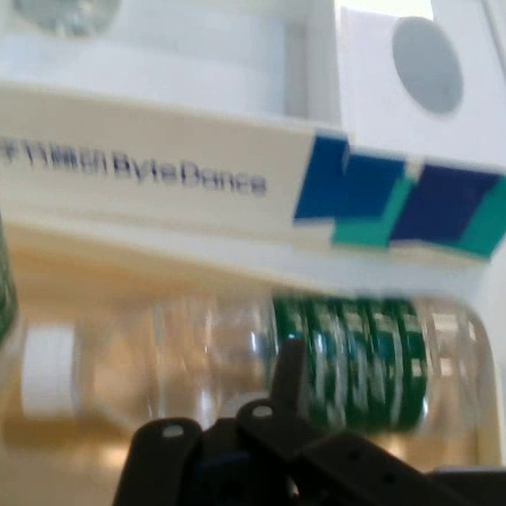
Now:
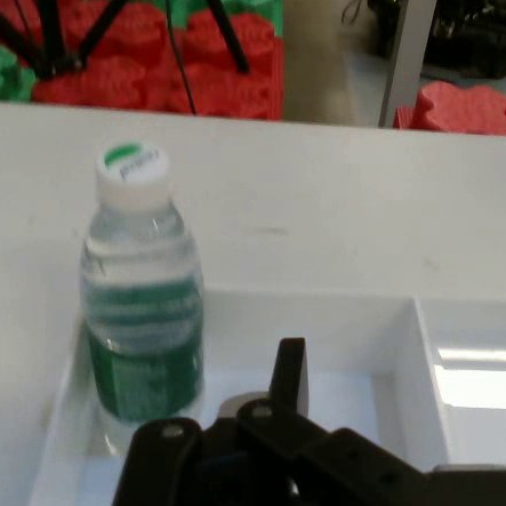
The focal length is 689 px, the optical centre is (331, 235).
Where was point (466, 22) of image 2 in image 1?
out of view
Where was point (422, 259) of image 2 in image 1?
out of view
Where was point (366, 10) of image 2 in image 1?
out of view
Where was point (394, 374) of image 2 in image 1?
[307, 25]
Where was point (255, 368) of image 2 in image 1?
[174, 1]
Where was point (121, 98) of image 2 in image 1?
out of view
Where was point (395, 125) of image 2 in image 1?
out of view
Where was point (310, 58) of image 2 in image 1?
out of view
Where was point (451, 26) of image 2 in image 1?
out of view
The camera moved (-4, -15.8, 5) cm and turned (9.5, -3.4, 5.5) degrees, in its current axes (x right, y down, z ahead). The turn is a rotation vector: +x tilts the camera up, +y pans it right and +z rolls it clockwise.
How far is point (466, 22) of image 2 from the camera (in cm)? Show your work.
In image 1: out of view, so can't triangulate
Estimated depth ≈ 193.0 cm
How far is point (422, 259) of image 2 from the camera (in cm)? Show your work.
In image 1: out of view, so can't triangulate
Estimated depth ≈ 56.5 cm
